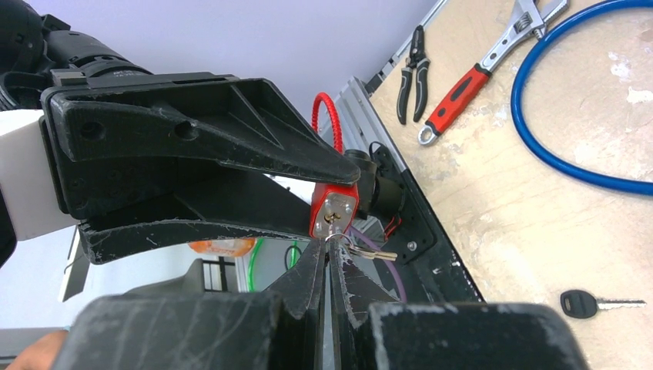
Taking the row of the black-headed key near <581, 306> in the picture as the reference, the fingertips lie above it.
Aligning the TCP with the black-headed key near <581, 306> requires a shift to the right.
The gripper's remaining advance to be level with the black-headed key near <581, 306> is 0.053 m.
